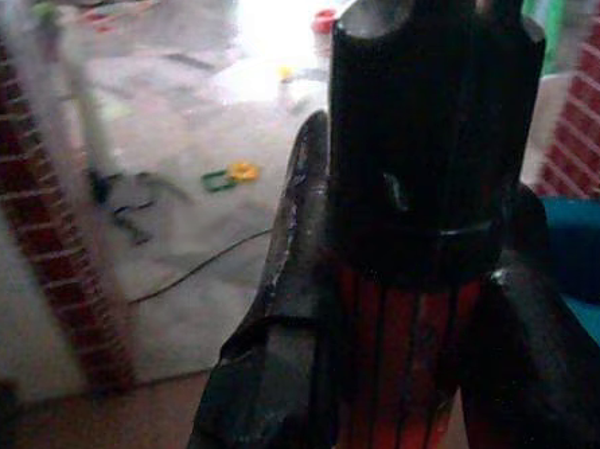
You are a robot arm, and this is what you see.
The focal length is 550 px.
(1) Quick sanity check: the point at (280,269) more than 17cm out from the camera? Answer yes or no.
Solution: No
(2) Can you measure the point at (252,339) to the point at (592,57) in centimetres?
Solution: ~109.2cm
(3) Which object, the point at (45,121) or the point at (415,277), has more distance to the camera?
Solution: Probably the point at (45,121).
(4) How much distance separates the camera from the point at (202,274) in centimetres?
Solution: Roughly 116.2cm from the viewpoint.
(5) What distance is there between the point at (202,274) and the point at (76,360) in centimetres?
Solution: 32.1cm
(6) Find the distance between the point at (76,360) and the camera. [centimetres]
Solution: I'd estimate 89.9cm.
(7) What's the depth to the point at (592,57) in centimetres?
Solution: It's roughly 96.2cm from the lens.
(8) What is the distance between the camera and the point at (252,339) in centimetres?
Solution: Roughly 6.9cm.
